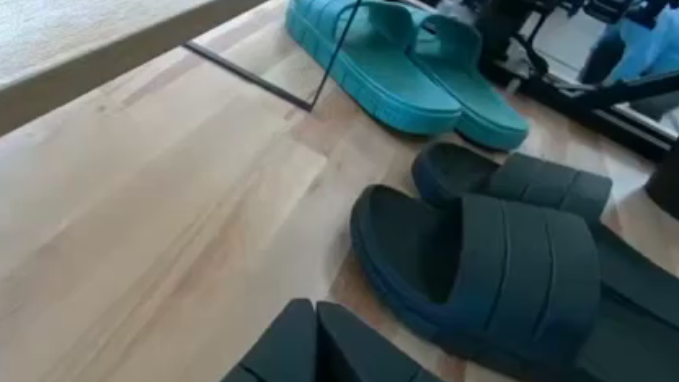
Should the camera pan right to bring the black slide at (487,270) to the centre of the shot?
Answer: Yes
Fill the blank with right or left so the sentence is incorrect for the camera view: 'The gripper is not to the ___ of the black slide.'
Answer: Left
